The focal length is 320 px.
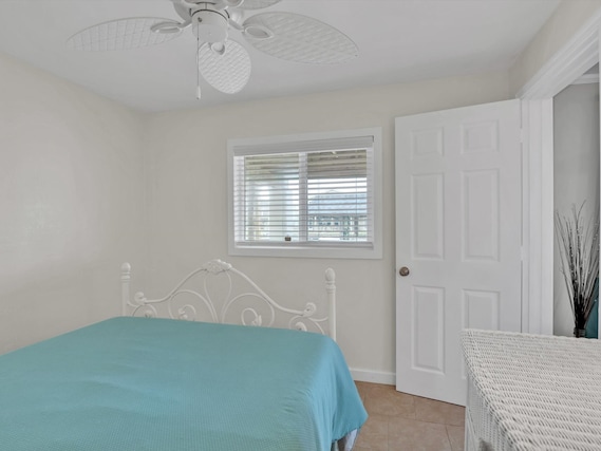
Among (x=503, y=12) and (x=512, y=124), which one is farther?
(x=512, y=124)

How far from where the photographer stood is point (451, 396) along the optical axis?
2194 mm

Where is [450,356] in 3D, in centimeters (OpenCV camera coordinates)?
(105, 91, 221)

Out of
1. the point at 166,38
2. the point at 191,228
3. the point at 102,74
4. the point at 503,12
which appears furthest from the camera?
the point at 191,228

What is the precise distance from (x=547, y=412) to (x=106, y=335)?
74.7 inches

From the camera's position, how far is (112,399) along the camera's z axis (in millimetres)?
1087

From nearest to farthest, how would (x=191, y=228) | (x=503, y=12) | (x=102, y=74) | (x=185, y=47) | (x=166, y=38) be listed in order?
1. (x=166, y=38)
2. (x=503, y=12)
3. (x=185, y=47)
4. (x=102, y=74)
5. (x=191, y=228)

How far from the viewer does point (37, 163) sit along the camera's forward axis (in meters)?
2.20

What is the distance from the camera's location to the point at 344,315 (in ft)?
8.59

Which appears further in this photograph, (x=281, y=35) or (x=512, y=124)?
(x=512, y=124)

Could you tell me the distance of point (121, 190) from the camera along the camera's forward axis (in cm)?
290

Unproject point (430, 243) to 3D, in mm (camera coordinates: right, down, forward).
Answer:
(934, 129, 2278)

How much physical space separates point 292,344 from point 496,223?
1.55 meters

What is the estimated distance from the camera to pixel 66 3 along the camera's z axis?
1552 millimetres

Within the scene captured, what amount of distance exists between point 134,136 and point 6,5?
1500 millimetres

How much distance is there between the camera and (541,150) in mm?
1957

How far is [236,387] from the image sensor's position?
1173 mm

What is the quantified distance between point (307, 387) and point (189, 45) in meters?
1.97

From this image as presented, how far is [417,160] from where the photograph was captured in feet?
7.58

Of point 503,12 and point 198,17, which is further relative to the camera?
point 503,12

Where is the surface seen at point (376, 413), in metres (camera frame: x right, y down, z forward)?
(0.51, 1.26, 2.13)

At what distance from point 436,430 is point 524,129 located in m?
1.95

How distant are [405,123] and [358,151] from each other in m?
0.42
